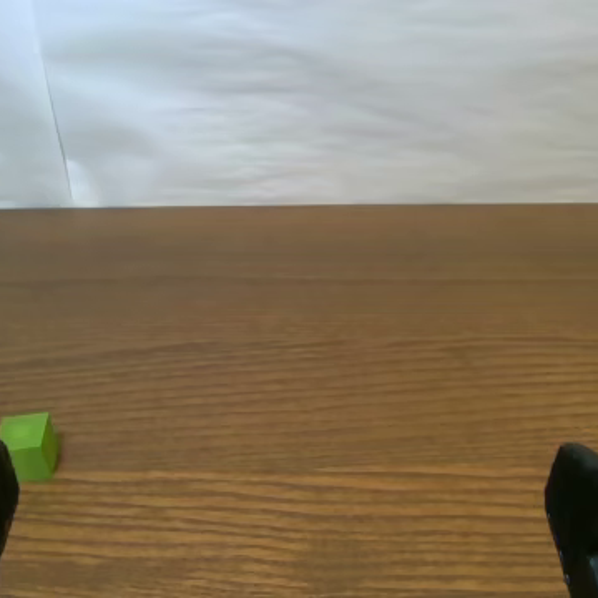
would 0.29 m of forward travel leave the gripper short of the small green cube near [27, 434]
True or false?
False

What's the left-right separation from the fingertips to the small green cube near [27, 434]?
Left by 0.150 m

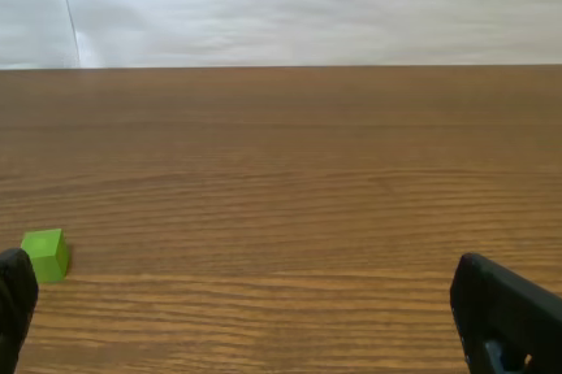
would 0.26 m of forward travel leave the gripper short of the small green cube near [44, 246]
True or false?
False

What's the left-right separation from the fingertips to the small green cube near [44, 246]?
Left by 0.149 m

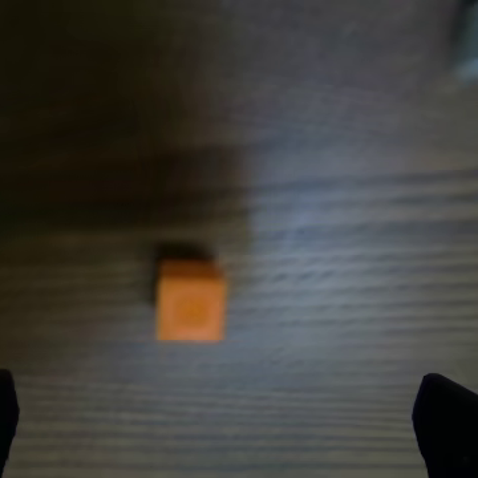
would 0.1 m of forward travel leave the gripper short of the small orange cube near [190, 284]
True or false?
False

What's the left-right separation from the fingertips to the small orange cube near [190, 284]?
Left by 0.011 m

